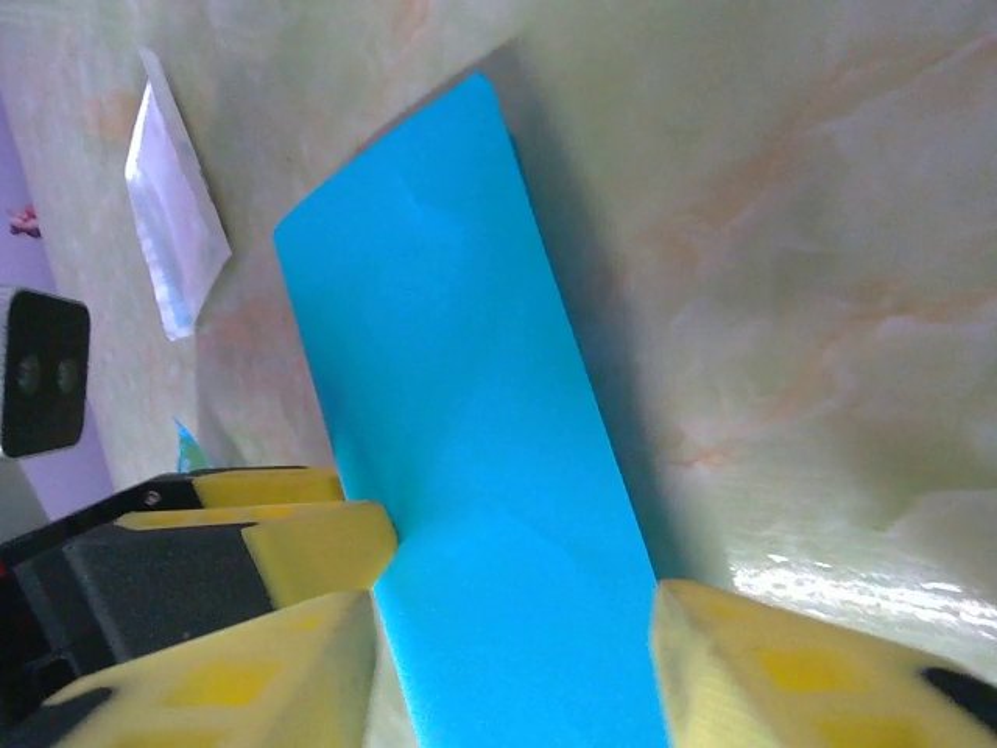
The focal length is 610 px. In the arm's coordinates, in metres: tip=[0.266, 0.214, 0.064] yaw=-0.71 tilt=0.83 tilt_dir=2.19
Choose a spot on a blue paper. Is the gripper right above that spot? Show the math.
Blue paper: pixel (514, 592)
Where the gripper would land: (691, 502)
Gap right in the image ≈ -0.032 m
Gap up in the image ≈ -0.027 m
Image right, in the arm's axes = (cos(yaw), sin(yaw)) = (cos(-0.71), sin(-0.71)) = (0.758, -0.652)
Image up, in the arm's axes = (-sin(yaw), cos(yaw)) = (0.652, 0.758)
Move = gap right · image right + gap up · image up = -0.032 · (0.758, -0.652) + (-0.027) · (0.652, 0.758) = (-0.042, 0.000) m
Goal = tip + move = (0.266, 0.214) + (-0.042, 0.000) = (0.224, 0.214) m
Distance to move = √((-0.042)² + 0.000²) = 0.042 m
Lined up (within 0.02 m)? 0.042 ≥ 0.02, so no
